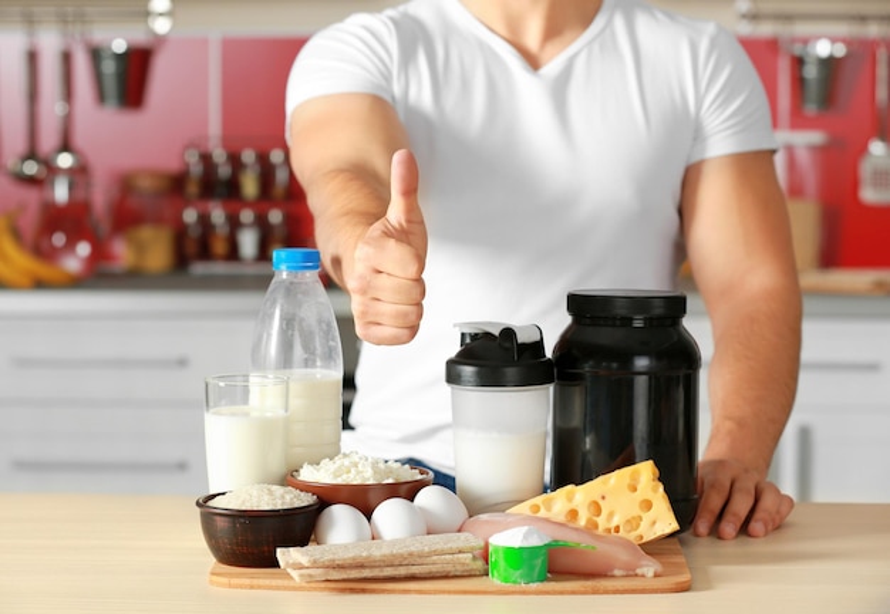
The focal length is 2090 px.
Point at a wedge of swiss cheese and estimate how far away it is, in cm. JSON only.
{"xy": [612, 505], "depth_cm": 190.5}
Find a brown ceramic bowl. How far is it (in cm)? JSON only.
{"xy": [363, 491], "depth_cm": 190.7}
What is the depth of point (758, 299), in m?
2.474
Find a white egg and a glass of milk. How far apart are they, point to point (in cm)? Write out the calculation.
White egg: pixel (441, 509), depth: about 189.3 cm
Glass of milk: pixel (245, 429), depth: about 193.6 cm
Offset across the image: about 19.5 cm
Depth offset = 193.6 - 189.3 = 4.3 cm
Distance = sqrt(offset across the image^2 + depth offset^2) = sqrt(19.5^2 + 4.3^2) = 20.0 cm
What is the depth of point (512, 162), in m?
2.516
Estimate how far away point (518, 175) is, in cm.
251.2
